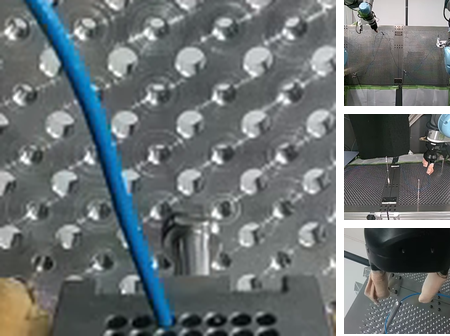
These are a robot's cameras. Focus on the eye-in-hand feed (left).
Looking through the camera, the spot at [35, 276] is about twenty-seven centimetres away.
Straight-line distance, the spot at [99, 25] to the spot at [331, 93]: seven centimetres.
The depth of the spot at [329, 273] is twenty-seven centimetres.
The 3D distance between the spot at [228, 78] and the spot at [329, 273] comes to eight centimetres.
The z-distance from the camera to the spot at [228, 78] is twenty-four centimetres.
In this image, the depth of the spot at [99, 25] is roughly twenty-three centimetres.
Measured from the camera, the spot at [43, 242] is twenty-six centimetres away.
